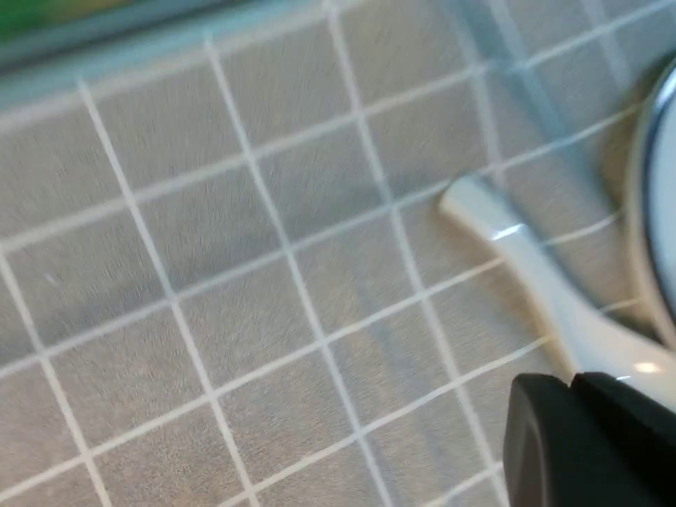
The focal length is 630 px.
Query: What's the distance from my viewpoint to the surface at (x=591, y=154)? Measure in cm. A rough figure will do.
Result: Estimated at 30 centimeters.
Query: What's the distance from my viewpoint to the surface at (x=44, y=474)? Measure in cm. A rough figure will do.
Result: Estimated at 22 centimeters.
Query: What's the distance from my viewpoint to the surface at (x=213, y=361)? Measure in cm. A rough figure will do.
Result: Estimated at 24 centimeters.
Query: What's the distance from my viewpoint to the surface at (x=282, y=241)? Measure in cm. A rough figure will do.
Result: Estimated at 25 centimeters.
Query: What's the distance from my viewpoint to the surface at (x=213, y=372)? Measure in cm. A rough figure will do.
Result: Estimated at 24 centimeters.
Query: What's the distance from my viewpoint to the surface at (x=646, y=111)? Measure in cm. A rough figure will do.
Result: Estimated at 29 centimeters.
